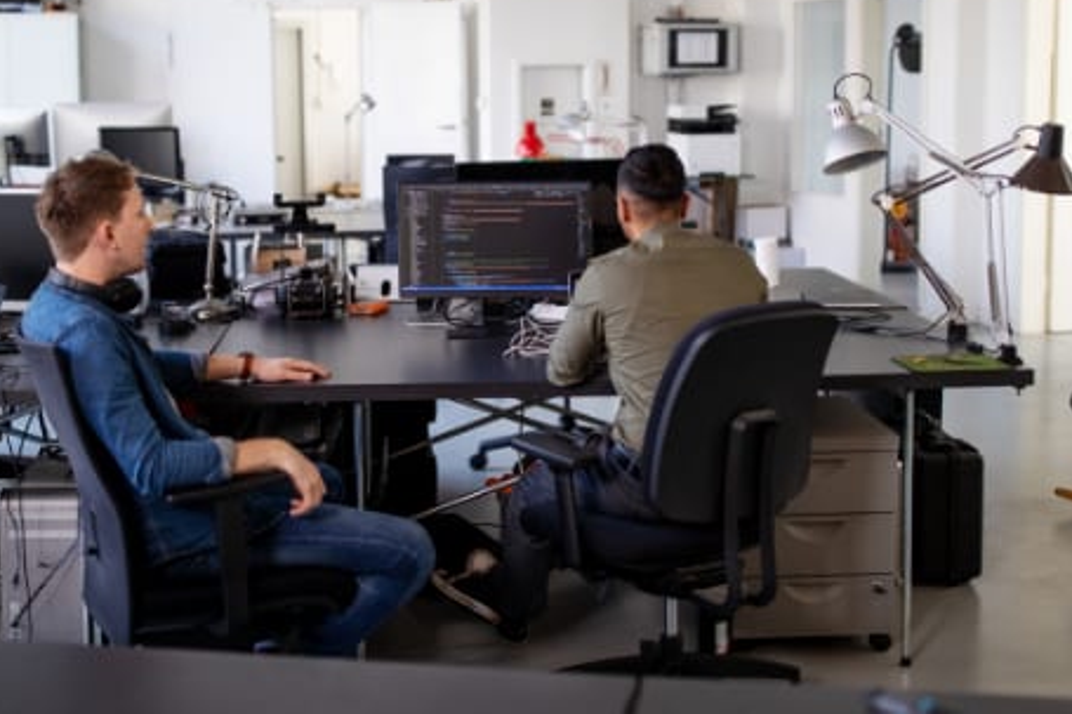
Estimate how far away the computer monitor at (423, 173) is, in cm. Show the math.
Opposite edges: (396, 154), (395, 265)
True span: about 38.1 cm
Span in pixels = sqrt((396 - 395)^2 + (265 - 154)^2) = 111 px
Focal length: about 1320 px
Depth = focal length * true span / span in pixels = 1320 * 38.1 / 111 = 453.1 cm
